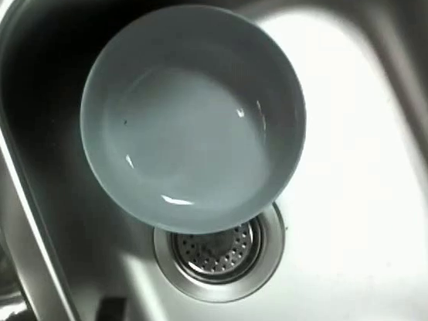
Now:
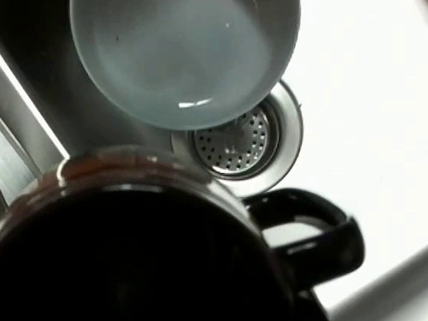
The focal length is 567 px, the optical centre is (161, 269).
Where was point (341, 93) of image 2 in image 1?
[327, 227]
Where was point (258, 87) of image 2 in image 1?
[248, 206]
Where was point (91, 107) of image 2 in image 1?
[83, 181]
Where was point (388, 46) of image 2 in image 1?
[381, 194]
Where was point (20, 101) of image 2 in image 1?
[6, 175]
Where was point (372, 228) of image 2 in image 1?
out of view
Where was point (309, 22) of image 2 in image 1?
[312, 153]
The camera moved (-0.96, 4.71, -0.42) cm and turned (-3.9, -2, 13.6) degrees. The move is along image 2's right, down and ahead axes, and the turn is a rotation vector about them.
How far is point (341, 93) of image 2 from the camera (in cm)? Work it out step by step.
Match in image 1: (327, 227)
Lens distortion: small
Without the rotation = (327, 227) rotated by (3.9, 2, -13.6) degrees = (331, 146)
Parallax in y = 146 − 93 = 53 px
Pixels from centre = 146 − 269 = -123 px
Depth = (focal length × move down − pixels from centre × move ahead) / parallax = (567 × 4.71 − (-123) × (-0.42)) / 53 = (2670.57 − 51.66) / 53 = 2618.91 / 53 = 49.4 cm
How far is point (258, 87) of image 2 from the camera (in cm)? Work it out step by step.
Match in image 1: (248, 206)
Lens distortion: small
Without the rotation = (248, 206) rotated by (3.9, 2, -13.6) degrees = (247, 145)
Parallax in y = 145 − 87 = 58 px
Pixels from centre = 145 − 269 = -124 px
Depth = (focal length × move down − pixels from centre × move ahead) / parallax = (567 × 4.71 − (-124) × (-0.42)) / 58 = (2670.57 − 52.08) / 58 = 2618.49 / 58 = 45.1 cm
